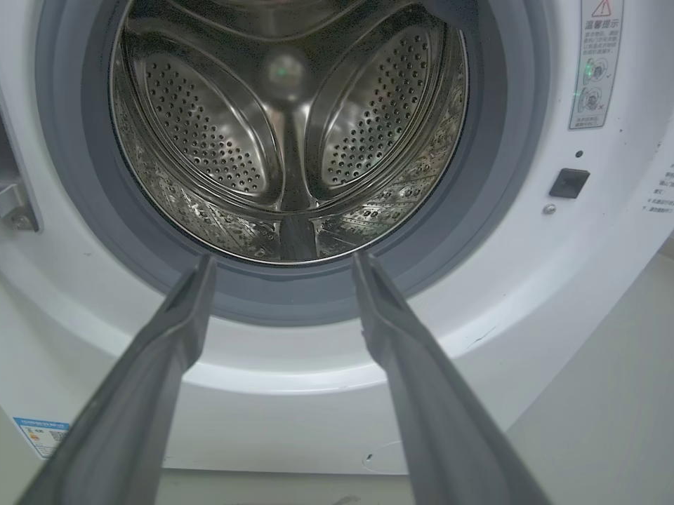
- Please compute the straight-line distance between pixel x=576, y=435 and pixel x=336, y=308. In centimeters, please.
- 60.3 centimeters.
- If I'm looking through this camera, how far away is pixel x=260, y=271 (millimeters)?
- 363 millimeters.
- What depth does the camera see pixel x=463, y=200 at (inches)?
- 11.5 inches.
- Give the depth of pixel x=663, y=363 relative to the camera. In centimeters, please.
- 84.8 centimeters.
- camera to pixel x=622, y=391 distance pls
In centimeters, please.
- 76.0 centimeters.
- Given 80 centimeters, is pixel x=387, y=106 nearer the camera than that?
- Yes.
